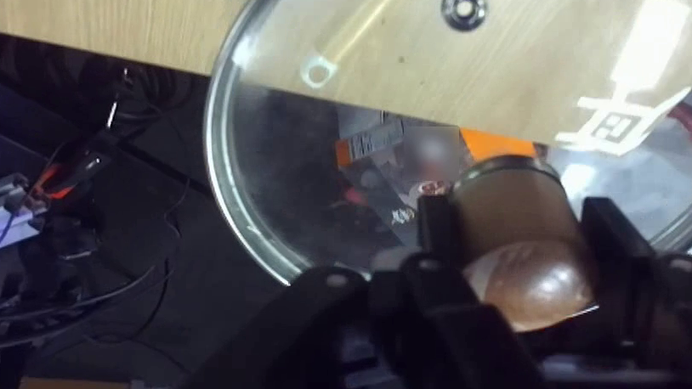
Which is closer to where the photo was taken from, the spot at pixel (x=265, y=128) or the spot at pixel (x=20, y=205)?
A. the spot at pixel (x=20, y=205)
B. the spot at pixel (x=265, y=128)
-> B
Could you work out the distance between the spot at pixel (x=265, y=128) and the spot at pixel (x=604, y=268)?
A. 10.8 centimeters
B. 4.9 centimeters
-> A
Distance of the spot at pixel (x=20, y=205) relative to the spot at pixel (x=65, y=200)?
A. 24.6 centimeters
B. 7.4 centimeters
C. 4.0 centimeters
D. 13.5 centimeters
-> C
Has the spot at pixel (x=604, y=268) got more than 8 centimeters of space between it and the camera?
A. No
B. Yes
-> B
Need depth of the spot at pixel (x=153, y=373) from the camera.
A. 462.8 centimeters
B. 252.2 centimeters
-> B
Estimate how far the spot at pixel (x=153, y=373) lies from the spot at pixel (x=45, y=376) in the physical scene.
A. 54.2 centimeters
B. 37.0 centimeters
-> B
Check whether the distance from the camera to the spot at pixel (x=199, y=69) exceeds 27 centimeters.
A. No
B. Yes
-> B
